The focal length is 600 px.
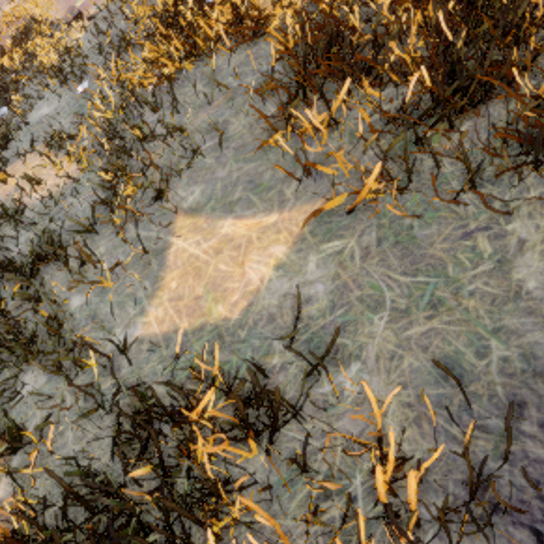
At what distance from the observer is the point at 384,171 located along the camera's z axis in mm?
4441

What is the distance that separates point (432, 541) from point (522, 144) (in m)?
2.42

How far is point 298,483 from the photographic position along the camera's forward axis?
10.9ft

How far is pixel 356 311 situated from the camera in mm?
3828

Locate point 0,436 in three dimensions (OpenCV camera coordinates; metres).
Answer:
(-1.97, 1.18, 4.17)

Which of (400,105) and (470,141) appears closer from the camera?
(470,141)

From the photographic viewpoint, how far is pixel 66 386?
4560 millimetres

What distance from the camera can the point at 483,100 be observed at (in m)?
4.30

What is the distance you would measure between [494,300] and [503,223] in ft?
1.78

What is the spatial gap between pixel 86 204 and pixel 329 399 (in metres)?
3.69

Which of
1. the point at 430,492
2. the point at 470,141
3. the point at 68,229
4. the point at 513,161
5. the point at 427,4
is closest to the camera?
the point at 430,492

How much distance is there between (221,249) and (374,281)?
1.34 metres

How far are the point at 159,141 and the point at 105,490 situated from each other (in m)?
3.25

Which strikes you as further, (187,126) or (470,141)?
(187,126)

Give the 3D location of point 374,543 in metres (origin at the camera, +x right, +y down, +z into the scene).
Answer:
(0.47, 1.29, 2.99)

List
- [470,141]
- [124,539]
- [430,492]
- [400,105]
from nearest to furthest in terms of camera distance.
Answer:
[430,492] < [124,539] < [470,141] < [400,105]

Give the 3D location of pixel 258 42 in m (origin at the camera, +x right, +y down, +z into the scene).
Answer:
(-0.17, -2.51, 6.43)

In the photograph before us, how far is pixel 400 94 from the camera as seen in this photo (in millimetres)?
4758

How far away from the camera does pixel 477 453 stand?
305 cm

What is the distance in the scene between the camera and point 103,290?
506cm

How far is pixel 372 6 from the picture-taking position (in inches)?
210

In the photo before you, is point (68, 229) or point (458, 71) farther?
point (68, 229)

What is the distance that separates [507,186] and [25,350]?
3849mm
